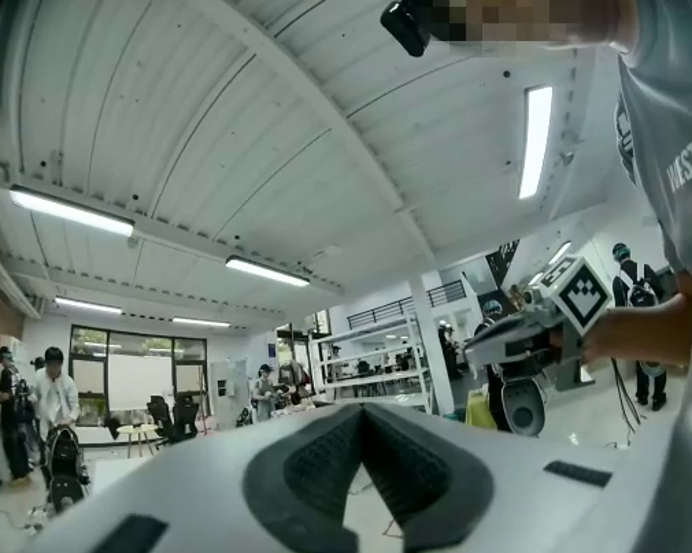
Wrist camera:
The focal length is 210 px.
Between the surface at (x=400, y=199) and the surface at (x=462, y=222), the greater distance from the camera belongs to the surface at (x=462, y=222).
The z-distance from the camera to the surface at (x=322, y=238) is 2.25 m.
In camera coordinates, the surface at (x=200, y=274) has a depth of 2.38 m.
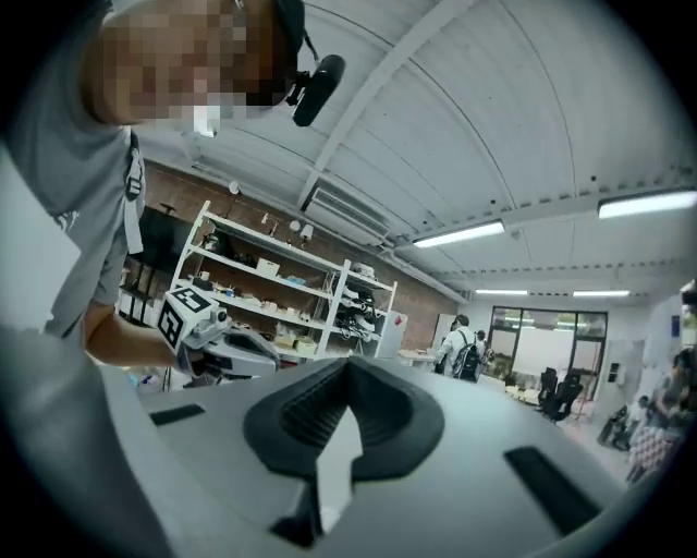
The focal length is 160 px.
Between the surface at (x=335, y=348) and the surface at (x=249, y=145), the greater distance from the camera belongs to the surface at (x=335, y=348).
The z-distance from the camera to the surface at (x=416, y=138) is 0.86 m.
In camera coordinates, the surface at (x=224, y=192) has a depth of 1.64 m.
